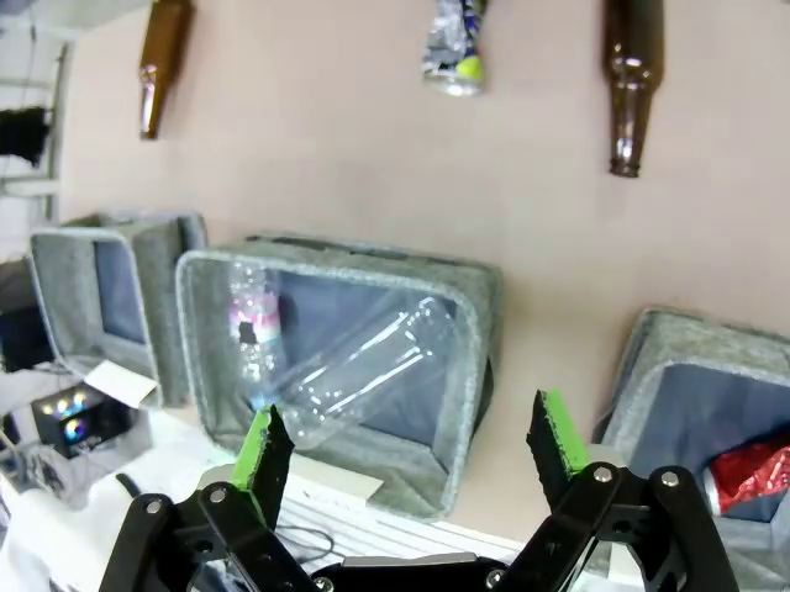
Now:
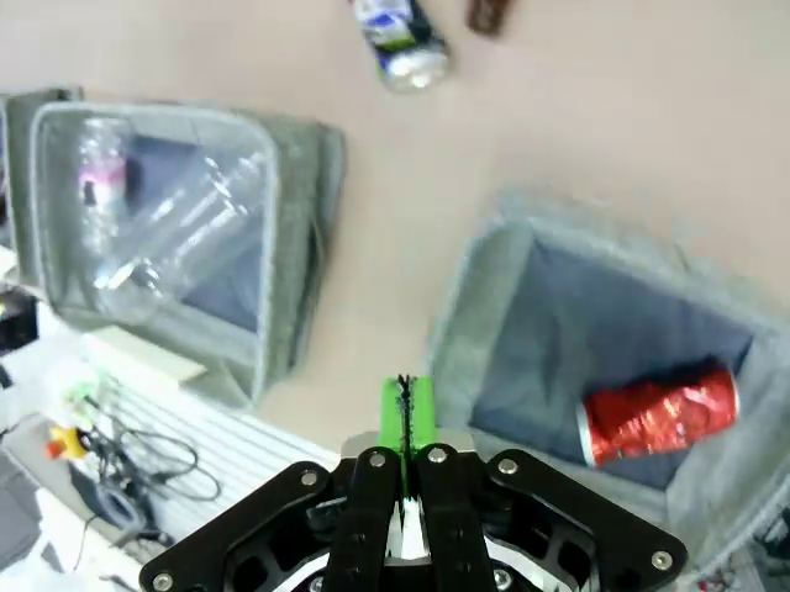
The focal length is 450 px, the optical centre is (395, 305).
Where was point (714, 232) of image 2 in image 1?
out of view
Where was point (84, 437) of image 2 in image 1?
hidden
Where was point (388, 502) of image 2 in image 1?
on the gripper
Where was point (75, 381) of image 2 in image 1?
hidden
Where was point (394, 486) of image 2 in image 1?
on the gripper
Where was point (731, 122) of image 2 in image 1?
out of view
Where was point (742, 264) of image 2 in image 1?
out of view
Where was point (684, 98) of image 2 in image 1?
out of view
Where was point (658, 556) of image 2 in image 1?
on the gripper
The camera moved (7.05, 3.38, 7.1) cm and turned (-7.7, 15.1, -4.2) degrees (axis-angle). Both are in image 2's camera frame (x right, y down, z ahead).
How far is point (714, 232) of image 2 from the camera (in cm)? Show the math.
Same point in image 1: out of view, so can't triangulate
Depth by eye ~ 28.1 cm
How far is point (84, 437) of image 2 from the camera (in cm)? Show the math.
Same point in image 1: hidden, so can't triangulate
Depth by eye ~ 75.4 cm
